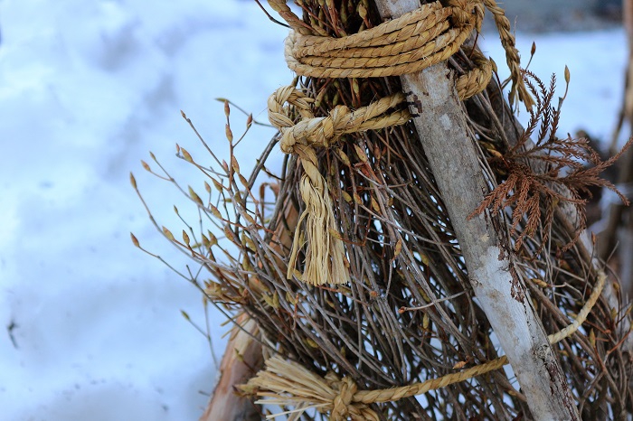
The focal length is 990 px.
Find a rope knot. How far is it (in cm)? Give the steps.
Location: (313, 182)
Edges: (313, 283), (335, 107)
Span in the image = √((335 - 313)² + (283 - 107)²) = 177 px
True span ≈ 17.0 cm
Depth = focal length · true span / span in the image = 990 · 17.0 / 177 = 95.1 cm
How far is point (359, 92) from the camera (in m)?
0.954
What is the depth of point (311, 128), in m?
0.921
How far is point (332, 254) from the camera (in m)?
0.954
